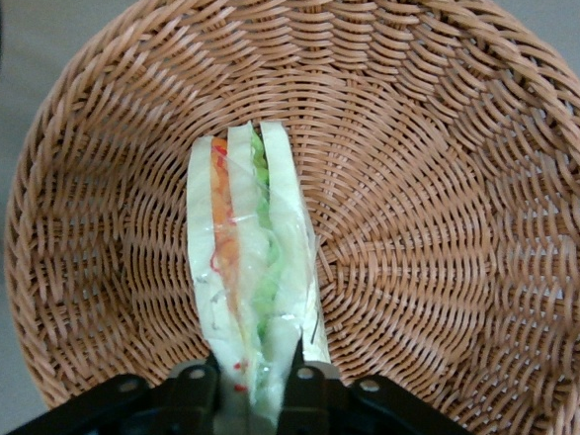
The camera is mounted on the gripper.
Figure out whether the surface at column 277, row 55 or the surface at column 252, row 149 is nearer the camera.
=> the surface at column 252, row 149
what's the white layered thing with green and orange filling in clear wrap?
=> a wrapped sandwich
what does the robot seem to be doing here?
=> it seems to be picking up or putting down a wrapped sandwich in a basket.
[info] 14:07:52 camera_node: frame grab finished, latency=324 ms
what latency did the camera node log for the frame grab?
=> 324 ms
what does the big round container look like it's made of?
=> it looks like woven wicker.
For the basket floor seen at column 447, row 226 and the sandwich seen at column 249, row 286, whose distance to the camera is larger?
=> the basket floor
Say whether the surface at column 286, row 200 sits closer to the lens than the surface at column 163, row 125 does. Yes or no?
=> yes
